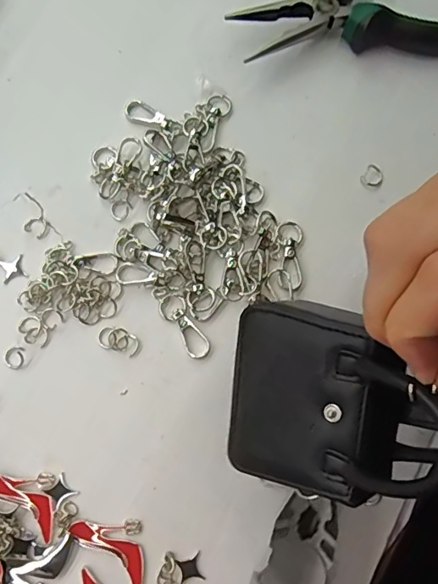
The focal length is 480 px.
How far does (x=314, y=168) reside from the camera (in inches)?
11.78

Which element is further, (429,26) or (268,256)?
(429,26)

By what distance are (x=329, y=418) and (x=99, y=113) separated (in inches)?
9.02

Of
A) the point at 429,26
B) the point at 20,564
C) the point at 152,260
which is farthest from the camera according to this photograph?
the point at 429,26

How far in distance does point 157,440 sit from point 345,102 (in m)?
0.230

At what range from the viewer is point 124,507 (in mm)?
237

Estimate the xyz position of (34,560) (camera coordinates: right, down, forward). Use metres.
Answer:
(-0.093, 0.135, 0.222)

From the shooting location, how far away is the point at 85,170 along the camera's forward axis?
0.289 meters

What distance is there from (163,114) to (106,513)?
0.756 ft

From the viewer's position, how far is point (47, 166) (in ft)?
0.955

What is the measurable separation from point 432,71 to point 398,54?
2.4cm

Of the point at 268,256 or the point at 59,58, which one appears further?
the point at 59,58

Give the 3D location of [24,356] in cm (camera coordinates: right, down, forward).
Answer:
(-10.7, 3.6, 25.6)

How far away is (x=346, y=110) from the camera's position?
311mm

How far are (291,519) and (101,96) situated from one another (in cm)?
26.7

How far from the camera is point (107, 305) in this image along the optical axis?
0.266 metres

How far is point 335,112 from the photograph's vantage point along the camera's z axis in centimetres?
31.0

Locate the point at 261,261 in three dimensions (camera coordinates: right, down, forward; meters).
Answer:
(0.023, -0.016, 0.275)

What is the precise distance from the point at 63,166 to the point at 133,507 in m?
0.200

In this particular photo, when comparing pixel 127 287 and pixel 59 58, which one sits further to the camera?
pixel 59 58

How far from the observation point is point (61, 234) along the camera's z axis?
27.9 centimetres

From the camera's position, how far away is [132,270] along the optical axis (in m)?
0.272

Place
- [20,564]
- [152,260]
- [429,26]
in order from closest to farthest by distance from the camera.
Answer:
1. [20,564]
2. [152,260]
3. [429,26]
